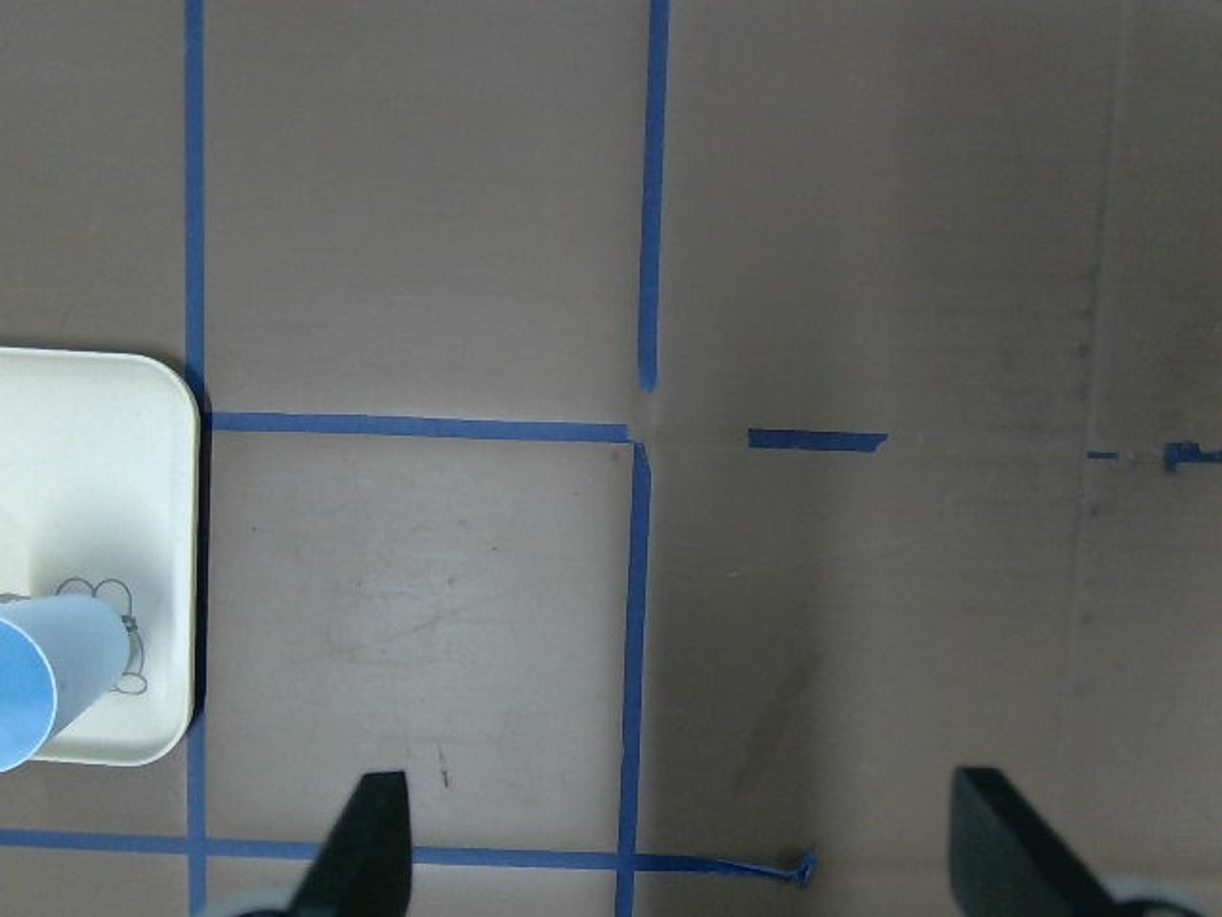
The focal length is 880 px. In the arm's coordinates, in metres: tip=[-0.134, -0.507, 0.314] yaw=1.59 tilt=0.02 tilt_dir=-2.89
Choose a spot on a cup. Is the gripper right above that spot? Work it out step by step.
Cup: at (65, 648)
Going straight down, the gripper lands at: (642, 520)
Gap right in the picture: about -0.274 m
Gap up in the picture: about -0.048 m
Picture right, in the arm's axes = (cos(yaw), sin(yaw)) = (cos(1.59), sin(1.59)) = (-0.019, 1.000)
Picture up, in the arm's axes = (-sin(yaw), cos(yaw)) = (-1.000, -0.019)
Move = gap right * picture right + gap up * picture up = -0.274 * (-0.019, 1.000) + (-0.048) * (-1.000, -0.019) = (0.053, -0.273) m
Goal = tip + move = (-0.134, -0.507) + (0.053, -0.273) = (-0.081, -0.780) m
Distance to move = sqrt(0.053^2 + (-0.273)^2) = 0.278 m
Lined up (within 0.02 m)? 0.278 >= 0.02, so no
